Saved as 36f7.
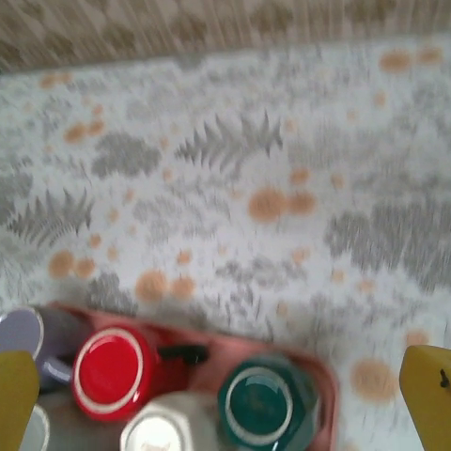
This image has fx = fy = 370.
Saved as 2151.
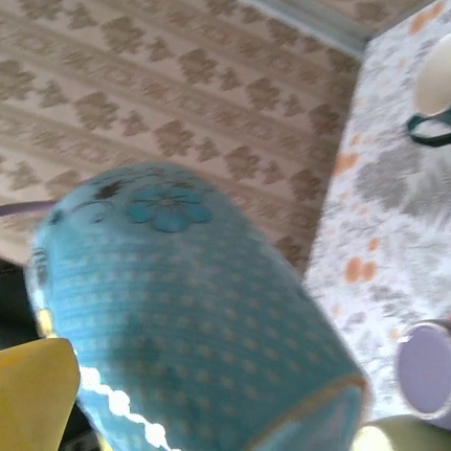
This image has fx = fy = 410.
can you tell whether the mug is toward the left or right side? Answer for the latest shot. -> right
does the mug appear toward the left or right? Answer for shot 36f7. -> left
